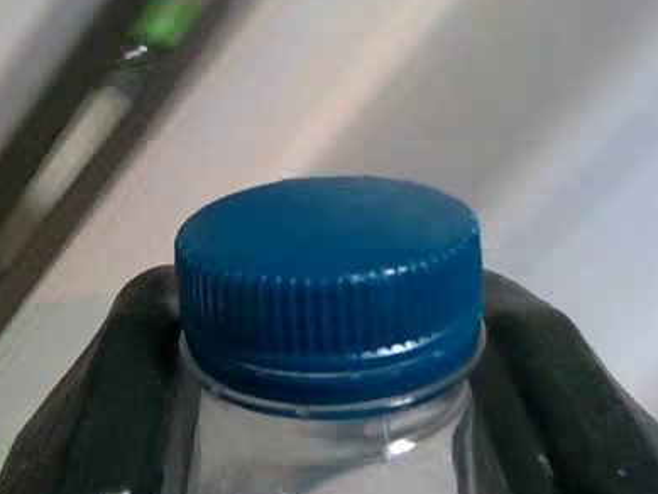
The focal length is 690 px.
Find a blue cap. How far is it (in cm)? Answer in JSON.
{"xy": [327, 269], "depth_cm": 6.0}
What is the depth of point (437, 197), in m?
0.074
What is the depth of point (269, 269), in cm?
6.1
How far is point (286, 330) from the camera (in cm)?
6.0
